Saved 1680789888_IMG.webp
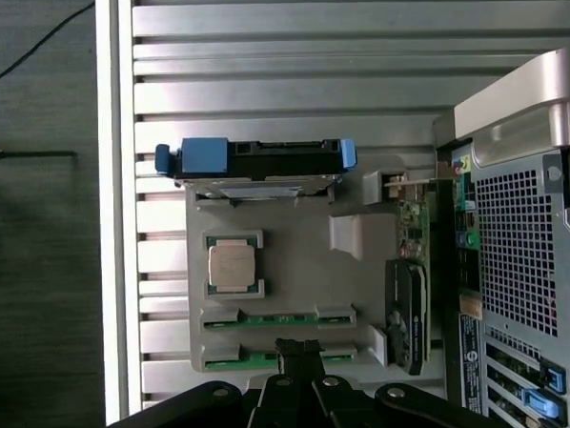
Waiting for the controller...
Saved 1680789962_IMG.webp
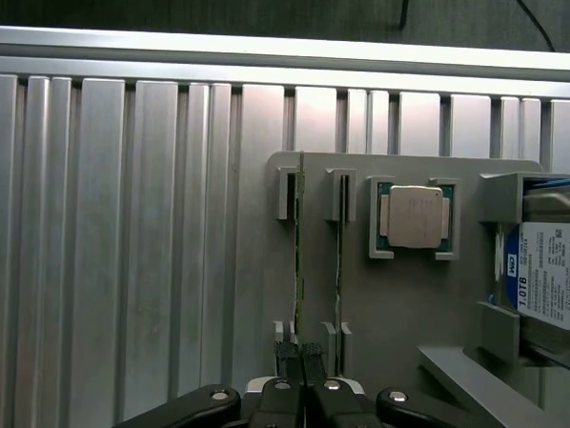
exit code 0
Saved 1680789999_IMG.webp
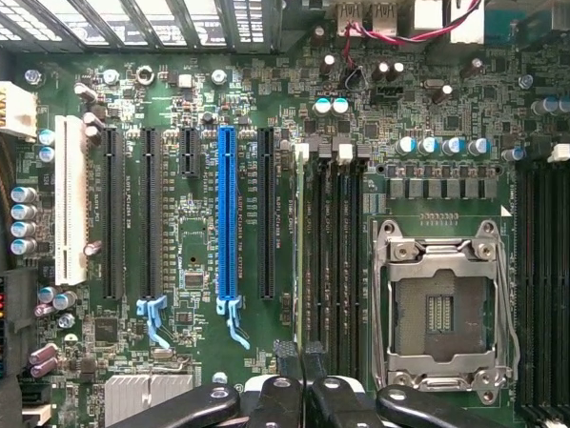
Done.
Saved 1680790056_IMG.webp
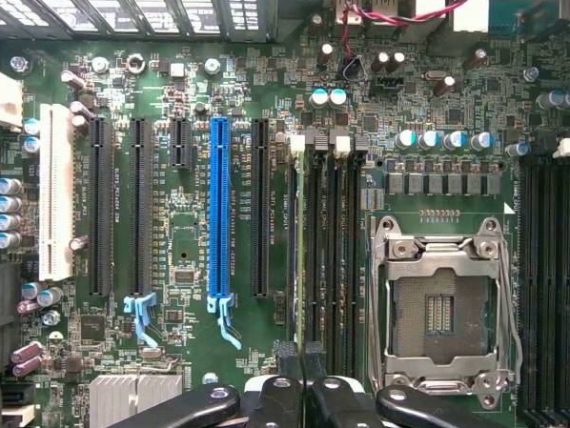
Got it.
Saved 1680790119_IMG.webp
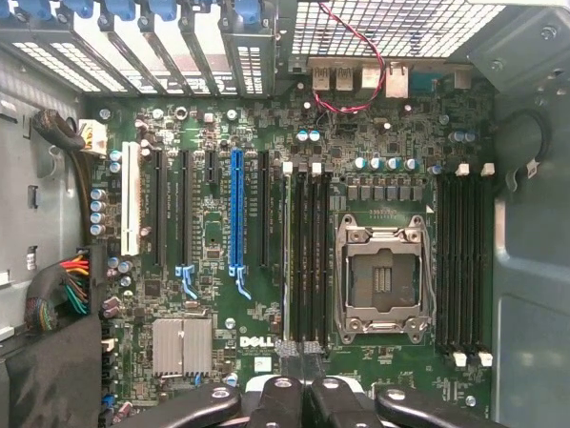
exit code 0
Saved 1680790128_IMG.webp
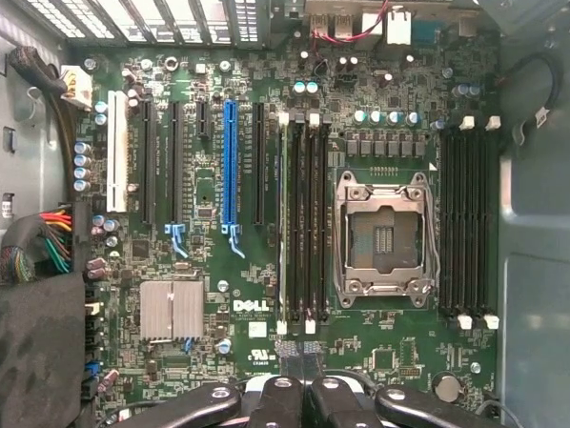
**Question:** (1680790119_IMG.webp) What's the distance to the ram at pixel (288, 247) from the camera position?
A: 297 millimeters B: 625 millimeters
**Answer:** A

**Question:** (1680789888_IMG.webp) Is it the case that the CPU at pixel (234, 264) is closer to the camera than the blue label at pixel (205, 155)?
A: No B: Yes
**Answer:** A

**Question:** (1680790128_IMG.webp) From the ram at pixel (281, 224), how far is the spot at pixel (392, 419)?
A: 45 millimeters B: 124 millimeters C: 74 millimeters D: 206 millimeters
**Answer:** D

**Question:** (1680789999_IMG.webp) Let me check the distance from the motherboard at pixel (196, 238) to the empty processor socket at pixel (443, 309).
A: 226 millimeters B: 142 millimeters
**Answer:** B

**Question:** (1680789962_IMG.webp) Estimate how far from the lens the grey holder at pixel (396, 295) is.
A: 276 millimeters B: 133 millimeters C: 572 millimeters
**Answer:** A

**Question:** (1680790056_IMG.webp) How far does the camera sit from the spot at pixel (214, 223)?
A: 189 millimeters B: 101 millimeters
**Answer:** A

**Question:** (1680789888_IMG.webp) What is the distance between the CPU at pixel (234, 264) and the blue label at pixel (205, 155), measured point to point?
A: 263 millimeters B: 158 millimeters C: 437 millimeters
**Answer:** B

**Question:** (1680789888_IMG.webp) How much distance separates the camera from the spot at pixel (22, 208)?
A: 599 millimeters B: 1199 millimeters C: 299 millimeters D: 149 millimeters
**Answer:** B

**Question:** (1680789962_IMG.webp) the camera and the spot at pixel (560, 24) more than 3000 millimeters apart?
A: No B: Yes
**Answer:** A

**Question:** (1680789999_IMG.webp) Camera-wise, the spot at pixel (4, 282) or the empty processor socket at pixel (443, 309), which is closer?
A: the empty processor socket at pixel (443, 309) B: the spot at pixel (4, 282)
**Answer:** B

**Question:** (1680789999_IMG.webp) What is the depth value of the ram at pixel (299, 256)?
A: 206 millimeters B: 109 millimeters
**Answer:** A

